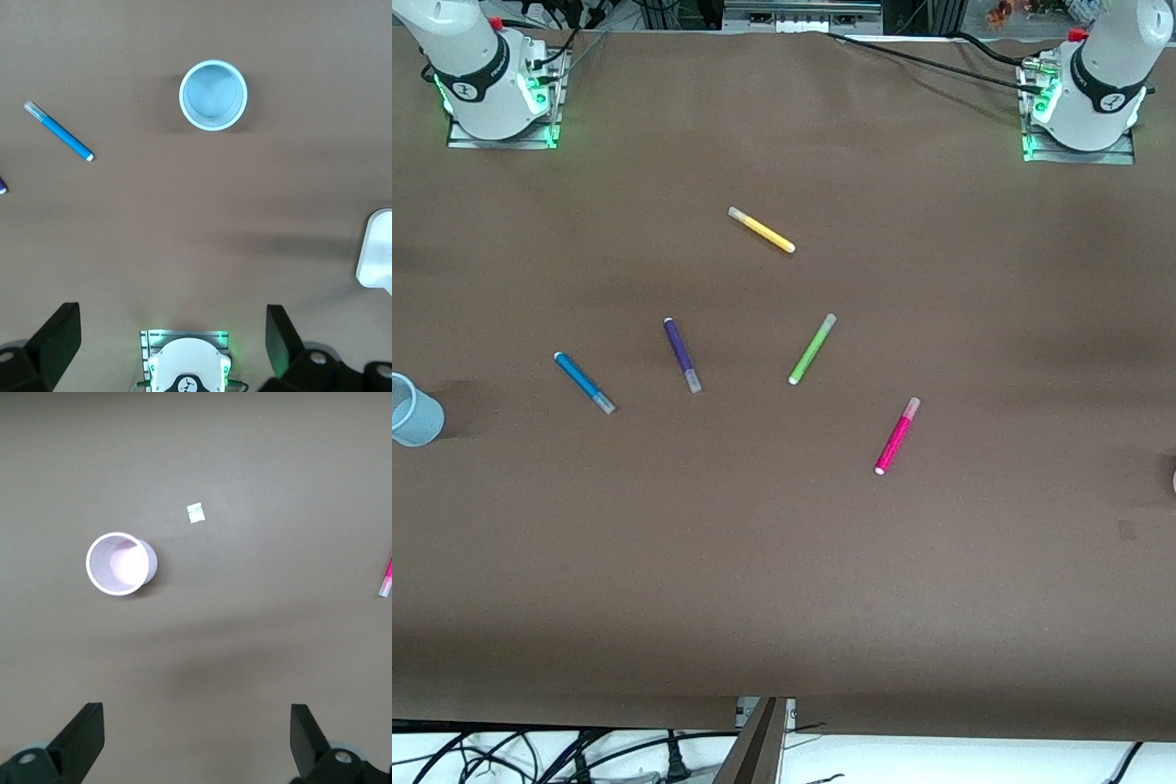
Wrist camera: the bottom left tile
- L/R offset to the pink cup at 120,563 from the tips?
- That's 15.6 centimeters left.
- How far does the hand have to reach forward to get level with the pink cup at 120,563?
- 38.0 centimeters or so.
